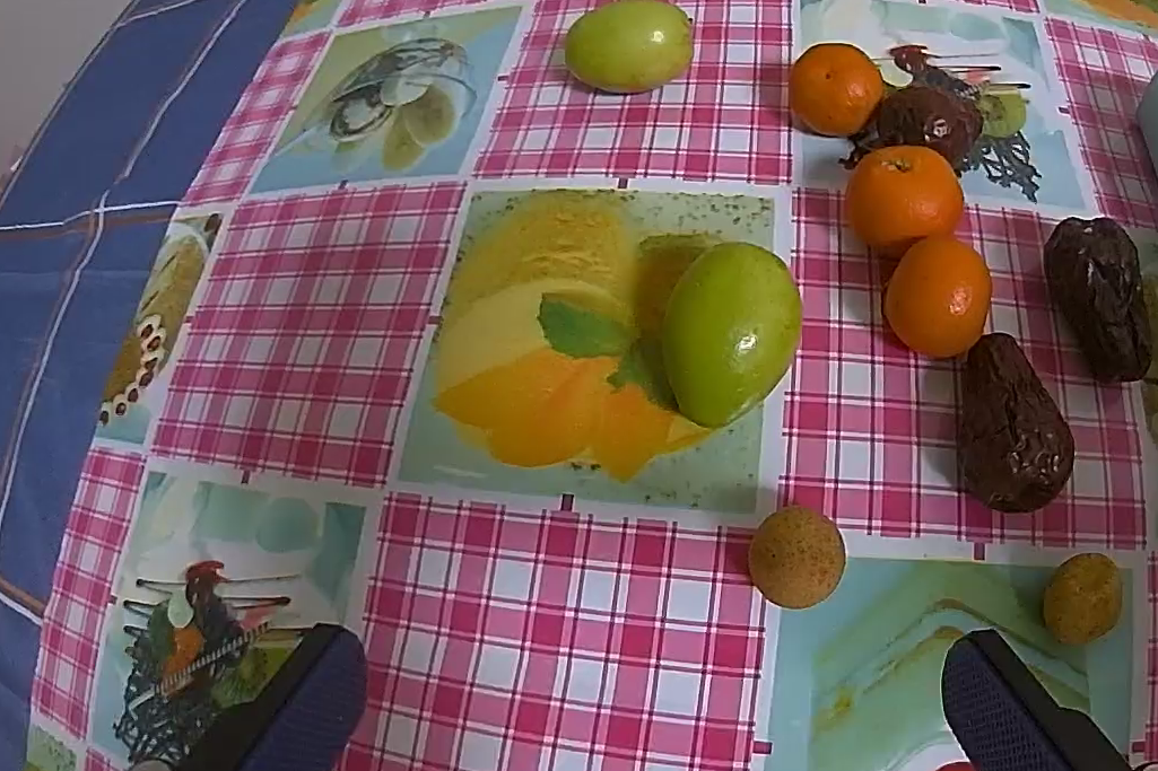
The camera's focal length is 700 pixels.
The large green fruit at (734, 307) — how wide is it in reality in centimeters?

3.6

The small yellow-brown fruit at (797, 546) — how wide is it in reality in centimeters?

2.5

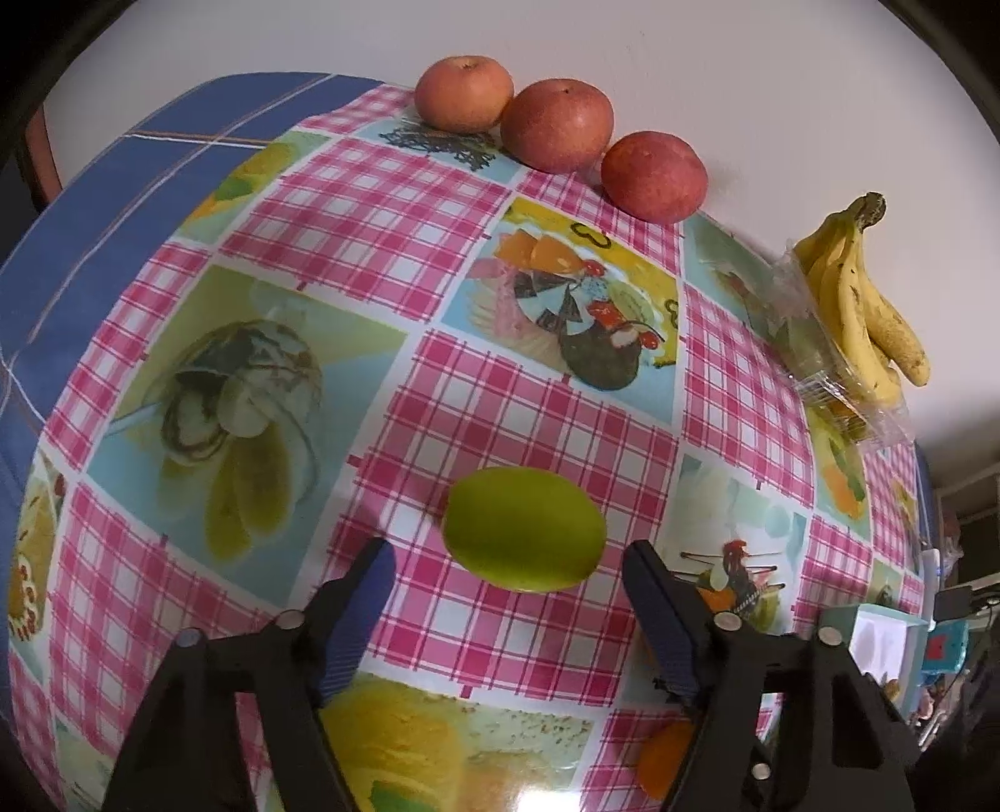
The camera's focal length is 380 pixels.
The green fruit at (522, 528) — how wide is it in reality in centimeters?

4.8

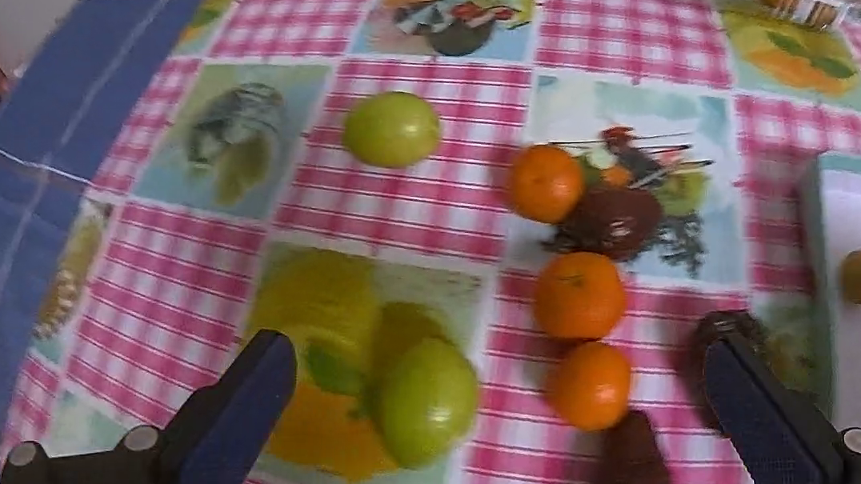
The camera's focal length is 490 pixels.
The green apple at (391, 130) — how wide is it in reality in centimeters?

4.9

